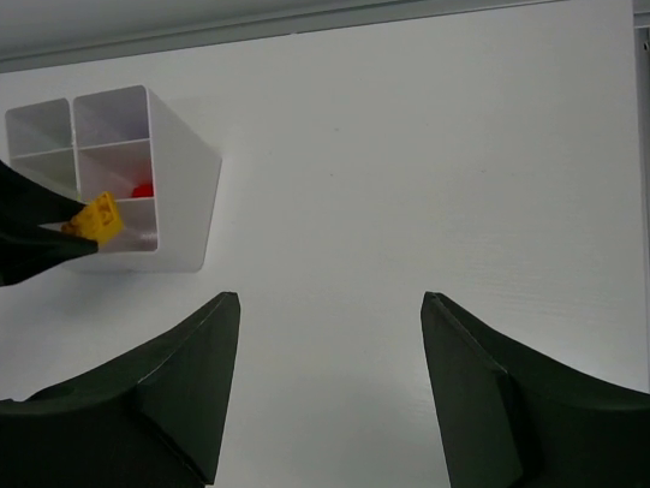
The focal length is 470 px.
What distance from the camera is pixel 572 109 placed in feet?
1.386

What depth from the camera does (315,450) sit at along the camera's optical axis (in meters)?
0.406

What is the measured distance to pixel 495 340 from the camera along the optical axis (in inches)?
3.96

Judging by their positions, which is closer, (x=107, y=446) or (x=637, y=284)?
(x=107, y=446)

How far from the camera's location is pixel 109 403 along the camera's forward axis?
6.8 centimetres

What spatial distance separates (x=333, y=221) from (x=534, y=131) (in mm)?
207

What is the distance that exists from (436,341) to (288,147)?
423 mm

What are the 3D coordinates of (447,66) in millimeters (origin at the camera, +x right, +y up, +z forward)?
(128, 185, 486)

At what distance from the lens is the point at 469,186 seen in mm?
434

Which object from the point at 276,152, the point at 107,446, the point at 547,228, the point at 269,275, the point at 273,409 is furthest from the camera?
the point at 276,152

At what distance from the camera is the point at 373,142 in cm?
48.8

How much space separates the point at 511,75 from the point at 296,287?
0.978ft

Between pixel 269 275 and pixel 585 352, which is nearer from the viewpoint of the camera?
pixel 585 352

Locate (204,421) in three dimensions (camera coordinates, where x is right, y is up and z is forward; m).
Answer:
(-0.027, -0.041, 0.109)

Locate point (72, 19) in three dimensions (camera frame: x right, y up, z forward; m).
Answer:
(-0.389, 0.346, 0.727)

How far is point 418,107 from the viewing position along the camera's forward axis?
482 millimetres

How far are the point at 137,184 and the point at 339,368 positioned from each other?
0.313 metres

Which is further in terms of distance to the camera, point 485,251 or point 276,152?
point 276,152

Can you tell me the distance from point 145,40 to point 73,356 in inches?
18.17

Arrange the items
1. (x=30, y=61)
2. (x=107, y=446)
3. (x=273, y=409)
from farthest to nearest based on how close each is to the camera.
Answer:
(x=30, y=61) > (x=273, y=409) > (x=107, y=446)

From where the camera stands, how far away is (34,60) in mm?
779

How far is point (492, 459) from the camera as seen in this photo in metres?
0.086

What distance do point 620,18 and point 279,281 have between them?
1.362ft
